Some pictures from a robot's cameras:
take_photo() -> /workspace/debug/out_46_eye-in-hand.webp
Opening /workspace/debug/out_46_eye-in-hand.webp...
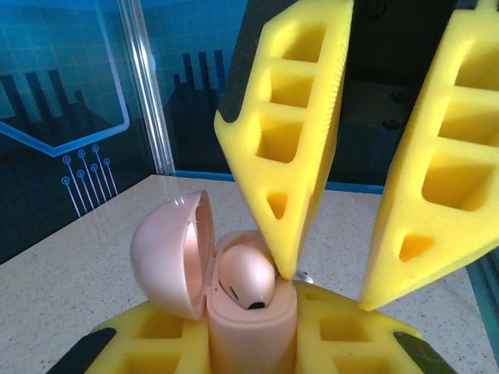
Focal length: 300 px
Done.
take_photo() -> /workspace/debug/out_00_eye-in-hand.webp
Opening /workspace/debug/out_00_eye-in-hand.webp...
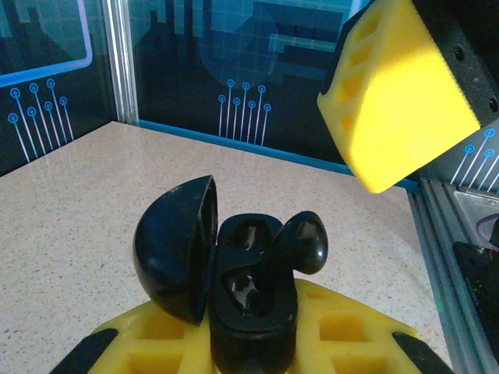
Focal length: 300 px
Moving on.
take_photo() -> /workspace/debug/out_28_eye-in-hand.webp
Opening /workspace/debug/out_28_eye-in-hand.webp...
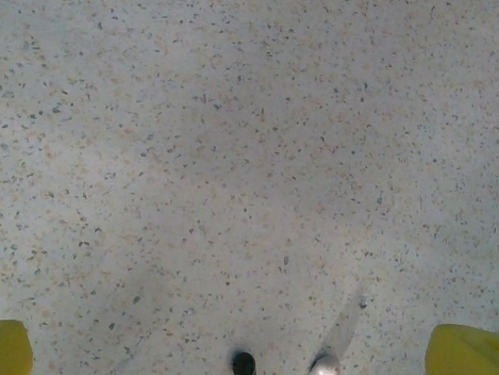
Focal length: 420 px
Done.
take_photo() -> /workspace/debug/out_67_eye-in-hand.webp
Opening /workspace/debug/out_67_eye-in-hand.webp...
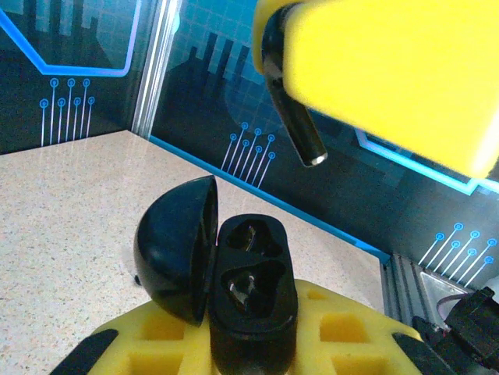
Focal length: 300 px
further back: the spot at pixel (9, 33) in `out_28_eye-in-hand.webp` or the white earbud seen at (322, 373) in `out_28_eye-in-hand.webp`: white earbud seen at (322, 373) in `out_28_eye-in-hand.webp`
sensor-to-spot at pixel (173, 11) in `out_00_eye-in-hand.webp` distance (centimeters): 64.5
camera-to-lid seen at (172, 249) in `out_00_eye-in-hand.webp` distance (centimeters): 6.1
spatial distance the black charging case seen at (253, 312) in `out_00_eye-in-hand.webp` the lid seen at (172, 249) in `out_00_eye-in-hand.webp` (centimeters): 2.2
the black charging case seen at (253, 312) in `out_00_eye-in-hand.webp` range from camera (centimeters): 6.5
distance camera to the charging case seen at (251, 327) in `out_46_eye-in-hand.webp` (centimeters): 5.7
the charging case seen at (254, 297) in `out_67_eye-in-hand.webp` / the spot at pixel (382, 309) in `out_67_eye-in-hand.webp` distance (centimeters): 53.3
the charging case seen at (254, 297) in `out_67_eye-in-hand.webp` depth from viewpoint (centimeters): 7.3
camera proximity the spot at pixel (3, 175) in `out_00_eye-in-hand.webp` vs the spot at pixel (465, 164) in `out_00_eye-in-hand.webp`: spot at pixel (3, 175) in `out_00_eye-in-hand.webp`
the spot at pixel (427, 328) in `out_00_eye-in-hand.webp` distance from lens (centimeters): 35.4
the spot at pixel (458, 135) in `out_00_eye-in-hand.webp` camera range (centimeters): 9.7
